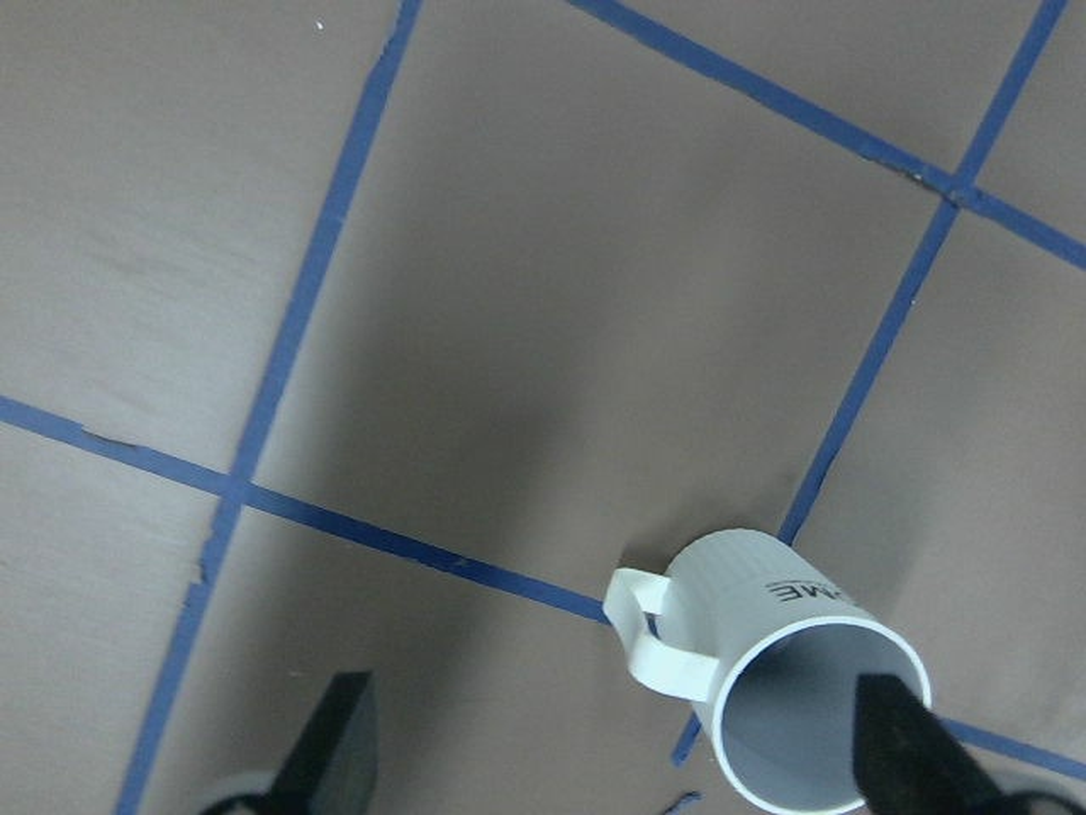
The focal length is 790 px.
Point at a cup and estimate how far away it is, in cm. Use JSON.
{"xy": [759, 640], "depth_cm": 27.8}
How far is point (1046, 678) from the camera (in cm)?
41.2
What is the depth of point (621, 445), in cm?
35.3
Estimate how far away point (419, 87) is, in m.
0.308
